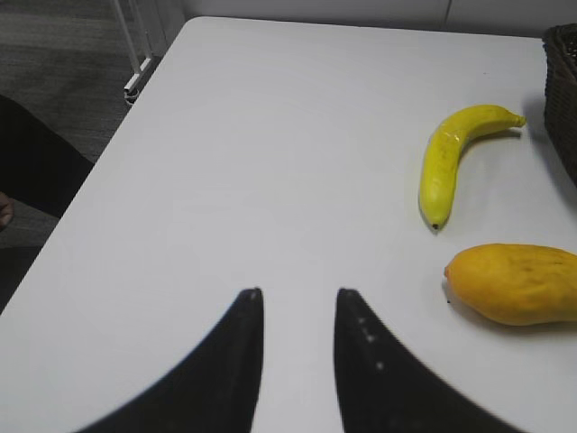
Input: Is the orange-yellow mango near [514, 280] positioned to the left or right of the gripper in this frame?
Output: Right
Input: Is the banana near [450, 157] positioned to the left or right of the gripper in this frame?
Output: Right
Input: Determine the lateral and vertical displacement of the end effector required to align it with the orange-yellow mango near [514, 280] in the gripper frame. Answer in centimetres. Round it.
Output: Right 14 centimetres, then down 8 centimetres
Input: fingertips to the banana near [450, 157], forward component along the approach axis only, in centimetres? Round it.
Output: 29 centimetres
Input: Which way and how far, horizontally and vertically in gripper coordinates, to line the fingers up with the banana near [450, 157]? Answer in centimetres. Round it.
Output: Right 14 centimetres, then down 3 centimetres
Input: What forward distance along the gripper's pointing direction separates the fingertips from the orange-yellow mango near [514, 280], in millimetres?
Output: 158 millimetres
